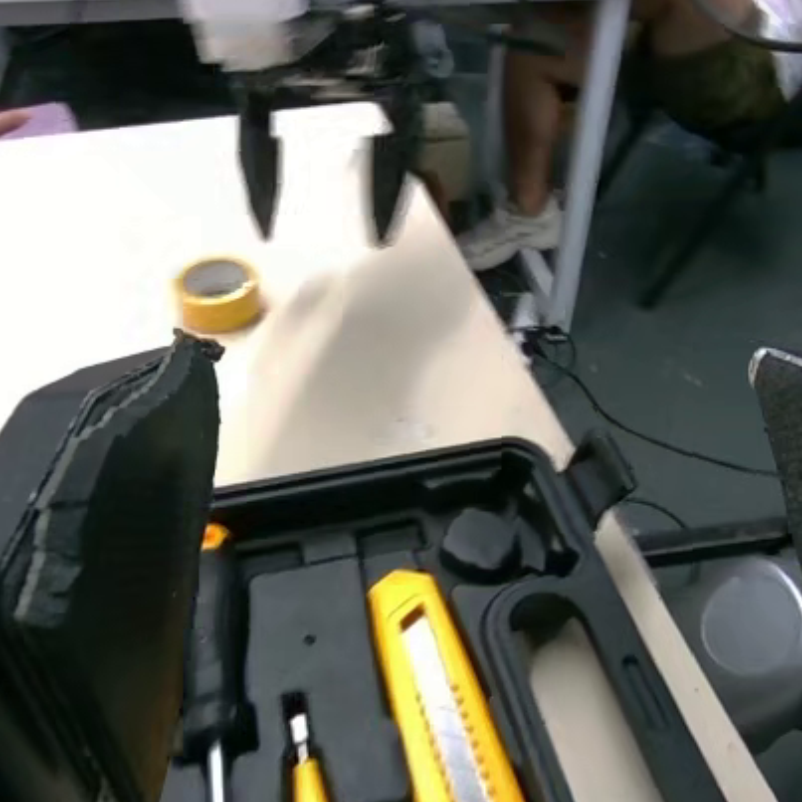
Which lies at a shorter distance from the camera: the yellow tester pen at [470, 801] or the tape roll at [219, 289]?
yellow tester pen

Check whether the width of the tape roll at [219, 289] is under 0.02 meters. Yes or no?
No.

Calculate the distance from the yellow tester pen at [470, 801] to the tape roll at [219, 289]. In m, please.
0.339

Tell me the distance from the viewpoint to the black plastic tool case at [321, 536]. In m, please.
0.312

